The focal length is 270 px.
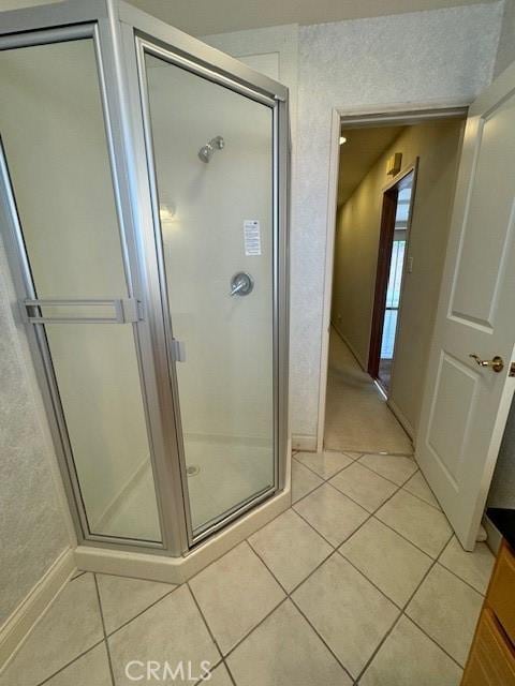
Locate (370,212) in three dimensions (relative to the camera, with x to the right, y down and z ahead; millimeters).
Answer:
(1408, -1622, 3377)

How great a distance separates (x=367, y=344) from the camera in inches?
134

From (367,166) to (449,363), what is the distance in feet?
9.85

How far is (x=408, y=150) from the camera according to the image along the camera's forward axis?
2328 mm

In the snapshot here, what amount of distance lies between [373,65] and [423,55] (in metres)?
0.24

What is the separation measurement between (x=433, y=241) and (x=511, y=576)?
1.92 metres

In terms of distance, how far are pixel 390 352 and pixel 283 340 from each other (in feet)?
12.0

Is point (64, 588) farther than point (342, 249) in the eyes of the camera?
No

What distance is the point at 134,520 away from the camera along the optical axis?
125 cm

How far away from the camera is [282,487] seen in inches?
58.5

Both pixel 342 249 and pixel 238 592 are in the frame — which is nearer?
pixel 238 592

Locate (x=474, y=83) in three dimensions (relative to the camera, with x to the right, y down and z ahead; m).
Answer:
(1.10, -1.32, 1.37)

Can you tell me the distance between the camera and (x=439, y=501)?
1.51 meters

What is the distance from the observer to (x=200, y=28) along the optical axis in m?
1.41

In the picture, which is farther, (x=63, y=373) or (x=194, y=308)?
(x=194, y=308)

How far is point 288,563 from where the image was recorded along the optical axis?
122 centimetres

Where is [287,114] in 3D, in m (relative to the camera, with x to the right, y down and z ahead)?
(0.12, -0.94, 1.11)

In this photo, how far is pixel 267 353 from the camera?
4.69ft

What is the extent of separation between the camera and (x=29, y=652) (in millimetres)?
939

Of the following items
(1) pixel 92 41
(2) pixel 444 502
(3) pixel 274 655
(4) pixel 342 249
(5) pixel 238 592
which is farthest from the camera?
(4) pixel 342 249

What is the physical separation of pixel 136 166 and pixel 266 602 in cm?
161

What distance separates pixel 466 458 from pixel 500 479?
15cm

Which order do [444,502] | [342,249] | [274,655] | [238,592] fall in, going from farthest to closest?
[342,249], [444,502], [238,592], [274,655]
